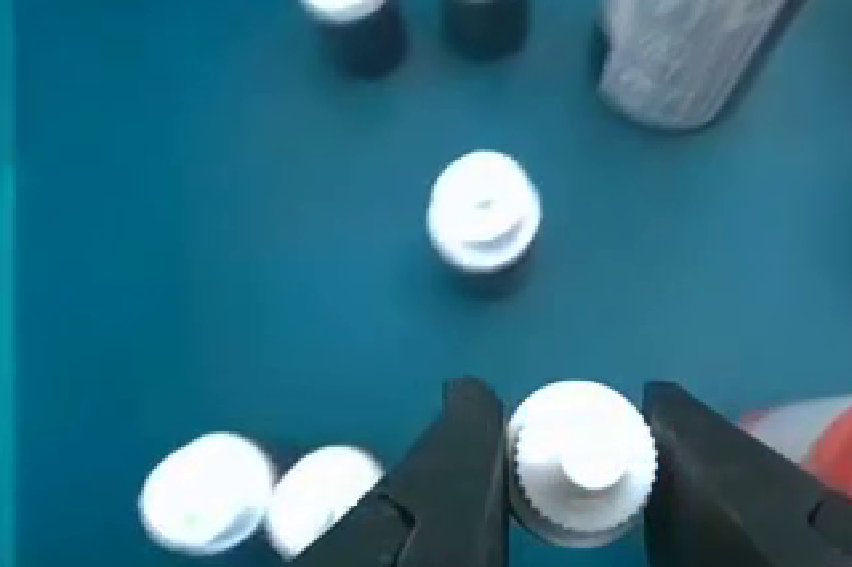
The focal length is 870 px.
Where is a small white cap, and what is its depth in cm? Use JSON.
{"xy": [209, 483], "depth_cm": 12.5}
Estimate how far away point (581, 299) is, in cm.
17.4
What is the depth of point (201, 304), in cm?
17.6
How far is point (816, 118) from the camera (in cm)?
18.1
